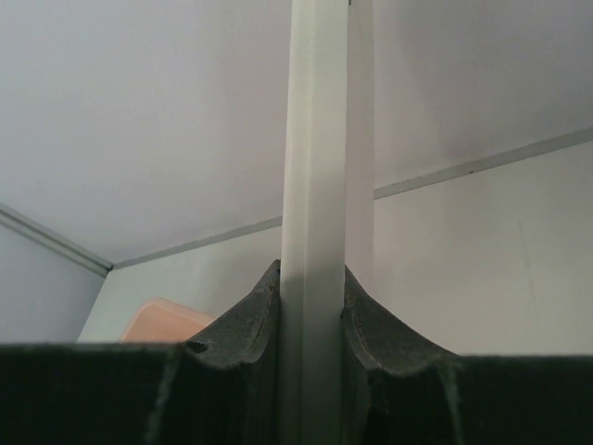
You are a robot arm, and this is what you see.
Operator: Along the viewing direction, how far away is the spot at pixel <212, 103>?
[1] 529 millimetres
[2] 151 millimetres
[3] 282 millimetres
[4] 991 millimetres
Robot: 1
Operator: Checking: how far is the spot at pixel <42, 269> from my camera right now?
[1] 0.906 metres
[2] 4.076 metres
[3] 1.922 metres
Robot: 1
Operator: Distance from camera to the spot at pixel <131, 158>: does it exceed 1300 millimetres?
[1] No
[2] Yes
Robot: 1
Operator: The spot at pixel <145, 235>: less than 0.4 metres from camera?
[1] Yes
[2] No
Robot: 2
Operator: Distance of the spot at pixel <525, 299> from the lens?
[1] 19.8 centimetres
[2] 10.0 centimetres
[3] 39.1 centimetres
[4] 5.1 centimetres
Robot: 3
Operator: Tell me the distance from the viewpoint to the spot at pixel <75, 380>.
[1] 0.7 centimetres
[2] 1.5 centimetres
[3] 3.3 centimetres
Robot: 3
